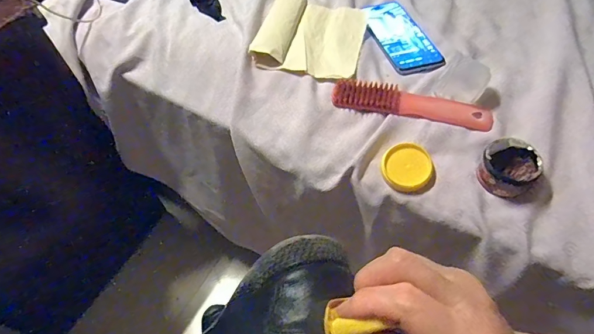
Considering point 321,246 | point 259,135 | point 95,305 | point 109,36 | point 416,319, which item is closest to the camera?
point 416,319

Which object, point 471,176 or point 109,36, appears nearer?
point 471,176

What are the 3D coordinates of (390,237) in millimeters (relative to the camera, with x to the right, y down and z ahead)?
(117, 87, 479)

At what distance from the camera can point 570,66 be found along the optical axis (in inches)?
19.39

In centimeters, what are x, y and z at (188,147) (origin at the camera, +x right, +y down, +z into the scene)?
(-17.7, -3.2, 59.9)

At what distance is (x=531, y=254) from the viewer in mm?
394

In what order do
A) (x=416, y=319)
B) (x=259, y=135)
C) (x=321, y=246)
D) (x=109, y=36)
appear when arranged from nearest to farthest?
(x=416, y=319) → (x=321, y=246) → (x=259, y=135) → (x=109, y=36)

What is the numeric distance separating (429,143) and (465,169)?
49mm

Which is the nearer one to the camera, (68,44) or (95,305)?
(68,44)

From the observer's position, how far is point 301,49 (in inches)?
20.55

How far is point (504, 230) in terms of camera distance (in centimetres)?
40.1

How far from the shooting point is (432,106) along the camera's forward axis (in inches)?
18.62

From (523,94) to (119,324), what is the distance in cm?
81.6

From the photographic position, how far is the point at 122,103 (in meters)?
0.574

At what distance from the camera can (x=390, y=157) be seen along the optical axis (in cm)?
44.3

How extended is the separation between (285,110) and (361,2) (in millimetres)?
278

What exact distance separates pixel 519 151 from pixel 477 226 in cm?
9.4

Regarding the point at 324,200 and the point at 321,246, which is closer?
the point at 321,246

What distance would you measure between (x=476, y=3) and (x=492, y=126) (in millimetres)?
258

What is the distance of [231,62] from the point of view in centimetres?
51.1

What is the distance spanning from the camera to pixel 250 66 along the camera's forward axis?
51.0cm

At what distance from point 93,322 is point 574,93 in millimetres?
880

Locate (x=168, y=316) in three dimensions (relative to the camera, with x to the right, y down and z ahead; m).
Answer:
(-0.281, 0.324, 0.822)
